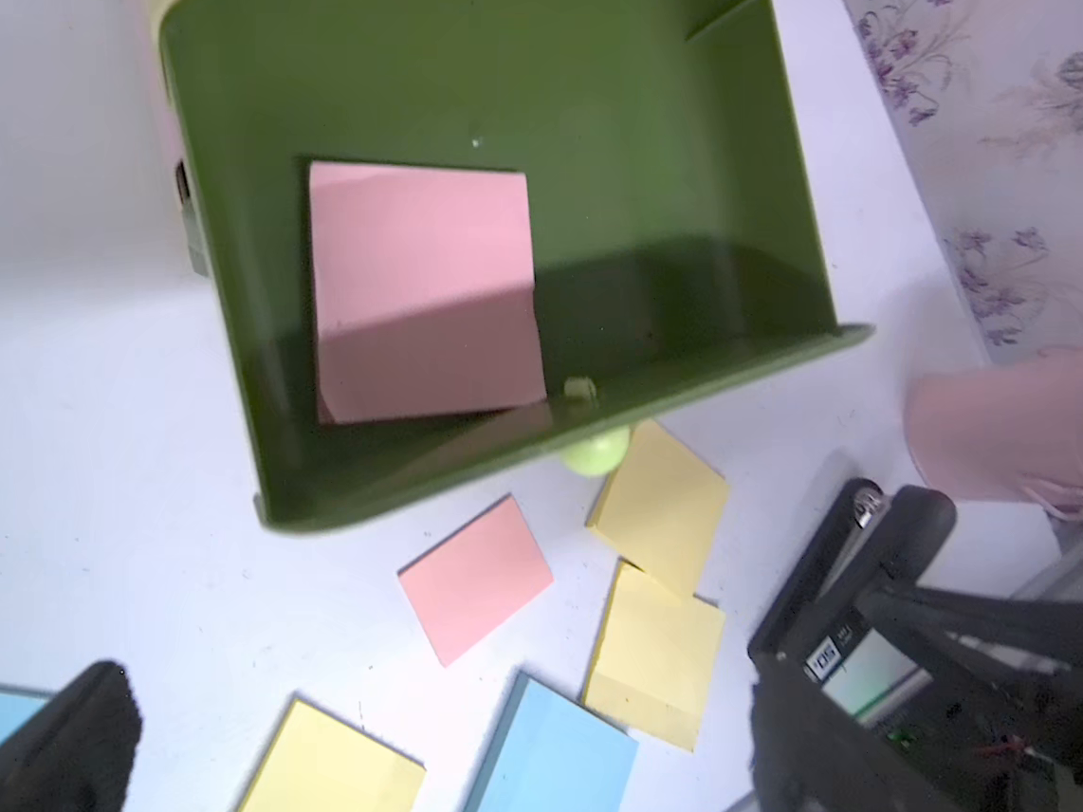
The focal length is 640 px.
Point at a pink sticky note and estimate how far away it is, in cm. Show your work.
Pixel: (471, 583)
Opposite edges: (420, 620), (535, 542)
Size in the image = √((535 − 420)² + (620 − 542)²) = 139 px
True size ≈ 7.5 cm
Distance = focal length × true size ÷ size in the image = 640 × 7.5 ÷ 139 = 34.5 cm
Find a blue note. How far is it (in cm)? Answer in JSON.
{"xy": [541, 808], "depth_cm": 33.1}
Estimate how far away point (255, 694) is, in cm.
30.7
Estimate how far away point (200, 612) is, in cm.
30.5
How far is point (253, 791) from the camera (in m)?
0.29
